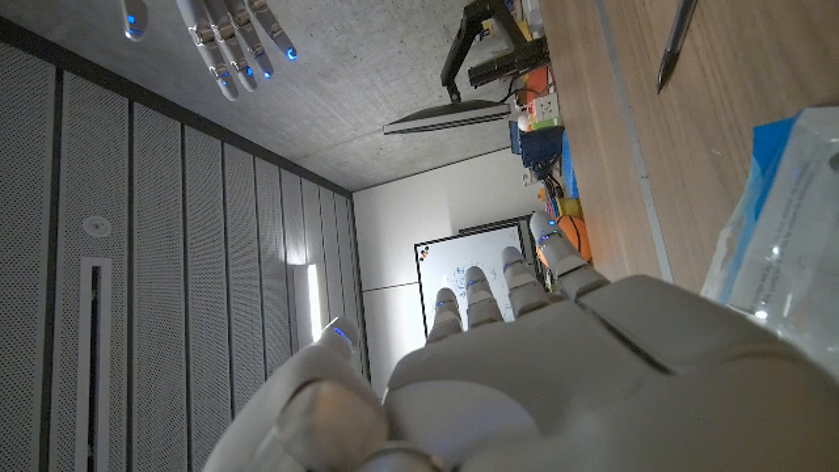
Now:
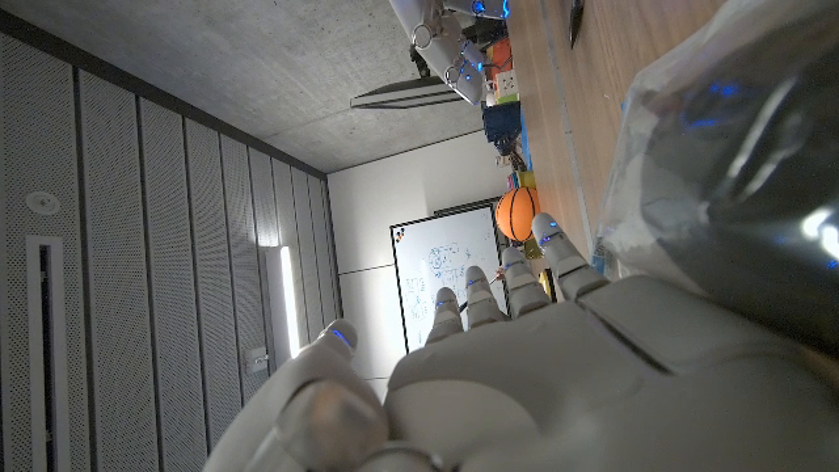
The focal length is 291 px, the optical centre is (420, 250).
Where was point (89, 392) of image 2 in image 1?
[128, 408]
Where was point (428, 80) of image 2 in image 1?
[459, 106]
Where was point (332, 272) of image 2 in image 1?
[356, 288]
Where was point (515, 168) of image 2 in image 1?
[552, 193]
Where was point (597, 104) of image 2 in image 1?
[697, 156]
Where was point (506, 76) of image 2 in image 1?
[544, 101]
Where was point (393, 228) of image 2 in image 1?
[418, 247]
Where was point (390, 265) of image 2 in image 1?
[413, 283]
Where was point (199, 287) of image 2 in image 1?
[231, 305]
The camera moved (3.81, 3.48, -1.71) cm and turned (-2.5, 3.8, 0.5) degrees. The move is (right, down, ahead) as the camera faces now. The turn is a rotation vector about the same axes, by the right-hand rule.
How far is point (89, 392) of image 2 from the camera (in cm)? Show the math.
Same point in image 1: (128, 408)
Lens distortion: small, but non-square pixels can throw off triangulation
Depth by eye ≈ 105.2 cm
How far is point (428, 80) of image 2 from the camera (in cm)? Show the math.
Same point in image 1: (459, 106)
Lens distortion: small, but non-square pixels can throw off triangulation
Depth by eye ≈ 83.8 cm
